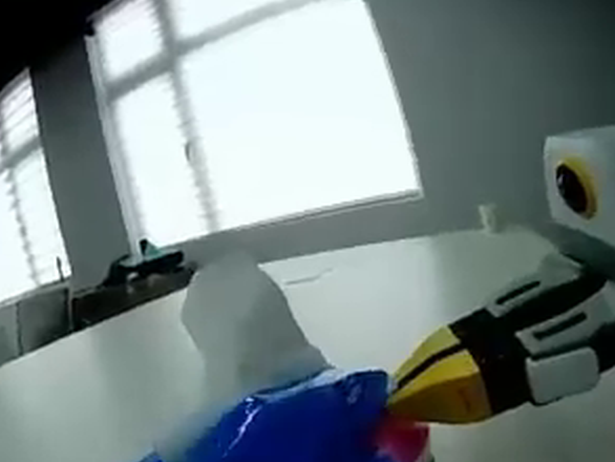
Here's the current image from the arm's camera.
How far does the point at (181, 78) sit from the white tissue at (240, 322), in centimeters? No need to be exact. about 270 cm
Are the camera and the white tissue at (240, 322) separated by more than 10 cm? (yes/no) yes
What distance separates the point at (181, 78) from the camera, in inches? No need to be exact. about 102 in
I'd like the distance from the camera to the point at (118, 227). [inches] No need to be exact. about 108 in
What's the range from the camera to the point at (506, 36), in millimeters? about 1855 mm
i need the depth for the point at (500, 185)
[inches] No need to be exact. about 76 in
